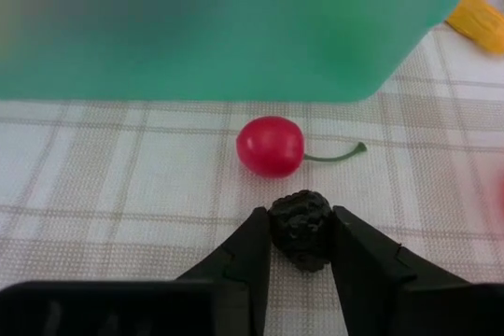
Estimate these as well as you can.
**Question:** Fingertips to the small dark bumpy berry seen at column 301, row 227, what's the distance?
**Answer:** 0.5 in

